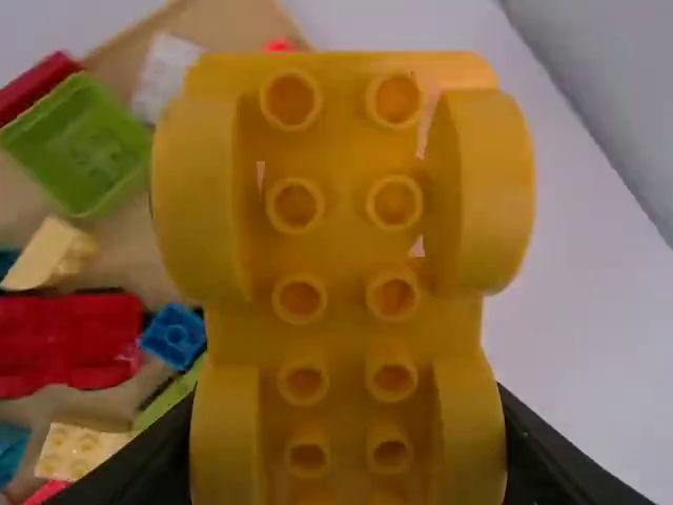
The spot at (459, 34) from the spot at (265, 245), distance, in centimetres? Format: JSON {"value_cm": 33.7}
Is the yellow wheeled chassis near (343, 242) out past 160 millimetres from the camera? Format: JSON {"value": false}
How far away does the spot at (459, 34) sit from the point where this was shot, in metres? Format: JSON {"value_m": 0.336}
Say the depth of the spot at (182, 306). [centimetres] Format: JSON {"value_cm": 25.5}
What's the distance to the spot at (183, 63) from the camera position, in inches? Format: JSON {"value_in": 11.1}
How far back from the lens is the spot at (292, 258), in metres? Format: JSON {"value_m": 0.074}
